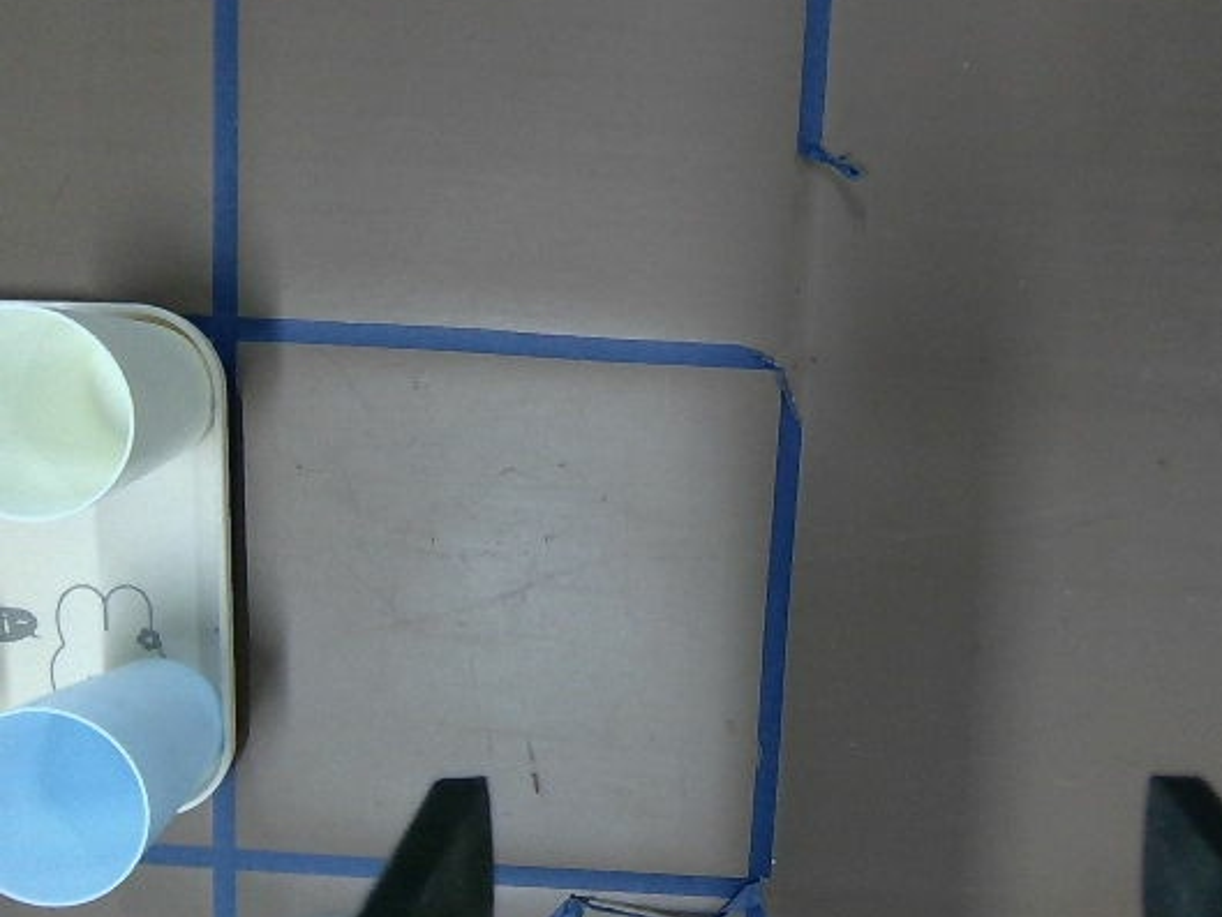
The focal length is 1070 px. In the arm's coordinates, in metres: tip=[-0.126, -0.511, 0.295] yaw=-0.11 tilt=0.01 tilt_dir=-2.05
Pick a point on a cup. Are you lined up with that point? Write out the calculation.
Cup: pixel (151, 761)
Spot straight below the gripper: (777, 467)
Offset right in the picture ≈ -0.236 m
Offset up in the picture ≈ -0.094 m
Picture right, in the arm's axes = (cos(yaw), sin(yaw)) = (cos(-0.11), sin(-0.11)) = (0.994, -0.110)
Picture up, in the arm's axes = (-sin(yaw), cos(yaw)) = (0.110, 0.994)
Move = offset right × picture right + offset up × picture up = -0.236 × (0.994, -0.110) + (-0.094) × (0.110, 0.994) = (-0.245, -0.067) m
New position = tip + move = (-0.126, -0.511) + (-0.245, -0.067) = (-0.371, -0.578) m
Distance to move = √((-0.245)² + (-0.067)²) = 0.254 m
Lined up (within 0.02 m)? 0.254 ≥ 0.02, so no
